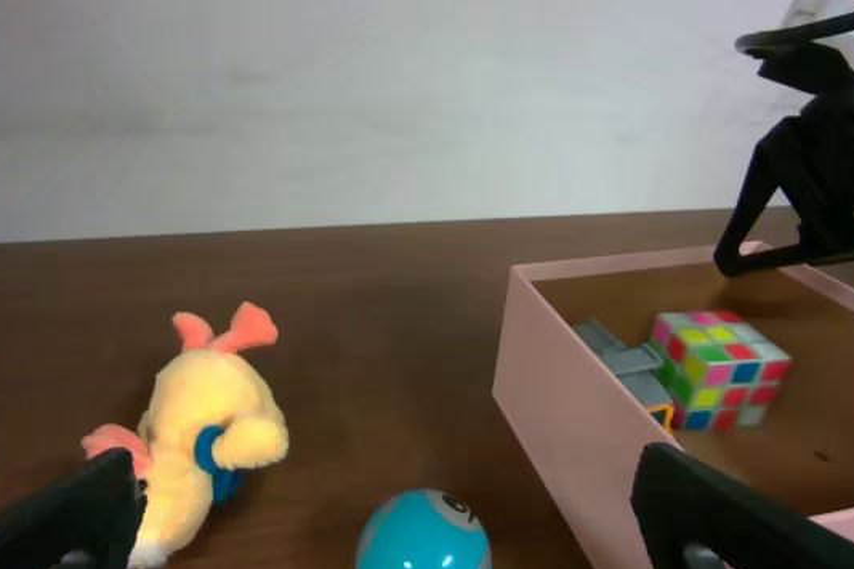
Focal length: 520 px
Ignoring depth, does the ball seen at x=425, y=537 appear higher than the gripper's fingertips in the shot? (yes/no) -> No.
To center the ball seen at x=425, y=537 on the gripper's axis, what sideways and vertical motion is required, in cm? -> Right by 1.3 cm, down by 10.8 cm.
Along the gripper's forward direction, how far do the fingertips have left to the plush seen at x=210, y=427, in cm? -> 13.7 cm.
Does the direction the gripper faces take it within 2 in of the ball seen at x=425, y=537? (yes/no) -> No.
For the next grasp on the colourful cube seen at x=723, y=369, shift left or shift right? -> Right.
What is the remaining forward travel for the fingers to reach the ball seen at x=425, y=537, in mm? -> 72 mm.
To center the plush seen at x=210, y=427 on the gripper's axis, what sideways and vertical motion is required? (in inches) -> Left by 3.7 in, down by 4.3 in.
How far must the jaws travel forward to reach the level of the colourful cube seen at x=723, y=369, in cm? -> 19.0 cm.
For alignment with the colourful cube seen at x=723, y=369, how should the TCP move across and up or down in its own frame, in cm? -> Right by 20.1 cm, down by 10.9 cm.
